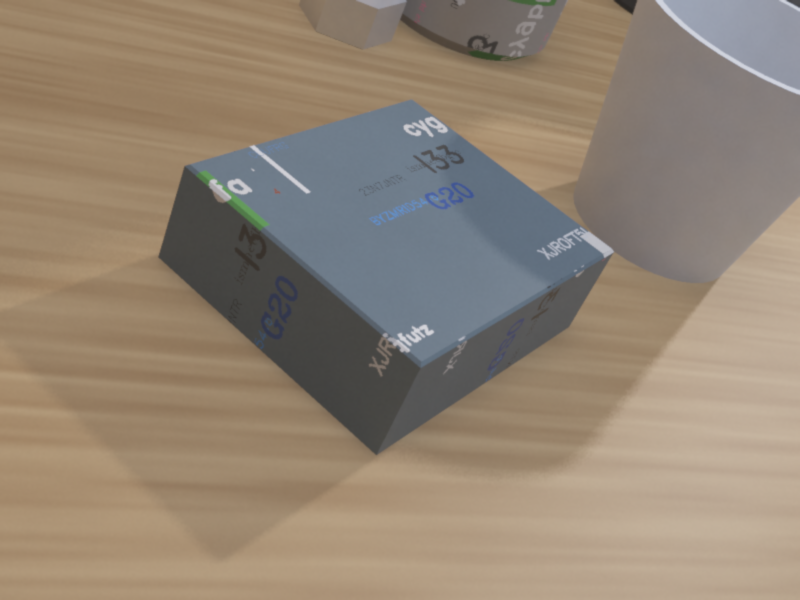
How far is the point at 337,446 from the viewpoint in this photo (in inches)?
9.91

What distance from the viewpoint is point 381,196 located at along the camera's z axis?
0.280 meters

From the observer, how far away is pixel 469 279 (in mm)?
266

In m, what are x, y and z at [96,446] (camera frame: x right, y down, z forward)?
(-0.062, 0.030, 0.227)

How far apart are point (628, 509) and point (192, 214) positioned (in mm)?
126

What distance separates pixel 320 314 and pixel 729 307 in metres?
0.167

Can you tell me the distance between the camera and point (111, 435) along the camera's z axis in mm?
231

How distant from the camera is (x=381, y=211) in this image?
0.275 m

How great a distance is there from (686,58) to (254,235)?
14.1 cm

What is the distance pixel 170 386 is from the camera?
9.74 inches

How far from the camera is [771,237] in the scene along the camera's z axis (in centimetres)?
41.1

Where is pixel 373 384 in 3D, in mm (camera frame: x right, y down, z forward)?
(-6, 19, 246)

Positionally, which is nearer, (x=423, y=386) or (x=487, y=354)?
(x=423, y=386)

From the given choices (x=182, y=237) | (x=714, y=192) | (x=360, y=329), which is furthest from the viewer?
(x=714, y=192)

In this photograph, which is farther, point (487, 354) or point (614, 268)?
point (614, 268)

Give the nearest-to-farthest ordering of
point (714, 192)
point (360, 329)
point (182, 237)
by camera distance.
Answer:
point (360, 329) → point (182, 237) → point (714, 192)

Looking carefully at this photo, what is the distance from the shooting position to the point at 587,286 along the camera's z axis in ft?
0.999

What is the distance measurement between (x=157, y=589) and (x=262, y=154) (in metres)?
0.113

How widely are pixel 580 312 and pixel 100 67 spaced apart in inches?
6.34

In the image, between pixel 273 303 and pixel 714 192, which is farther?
pixel 714 192

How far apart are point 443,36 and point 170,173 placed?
158 millimetres

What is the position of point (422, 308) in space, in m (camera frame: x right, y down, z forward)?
(0.005, 0.002, 0.251)

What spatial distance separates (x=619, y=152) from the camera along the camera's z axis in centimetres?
34.8
